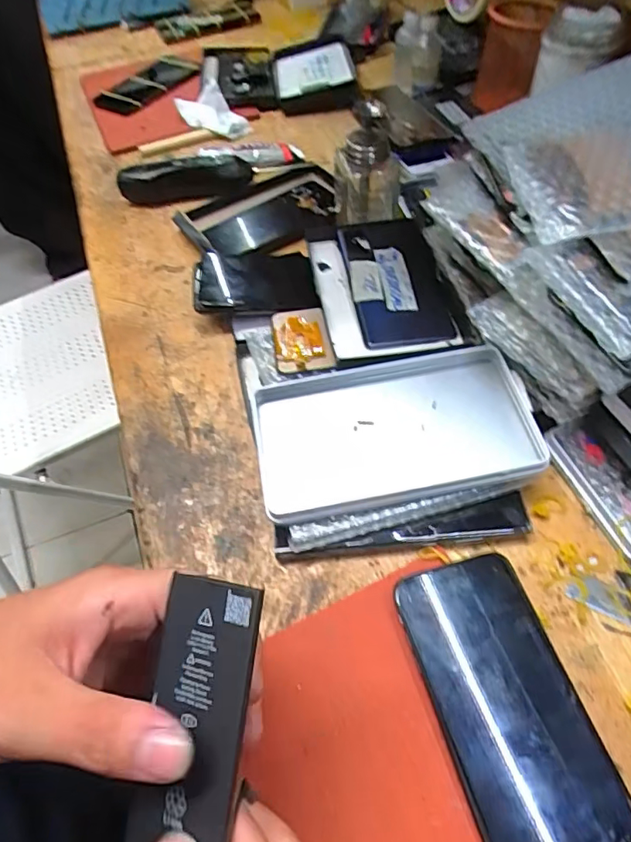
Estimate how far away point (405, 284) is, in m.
0.439
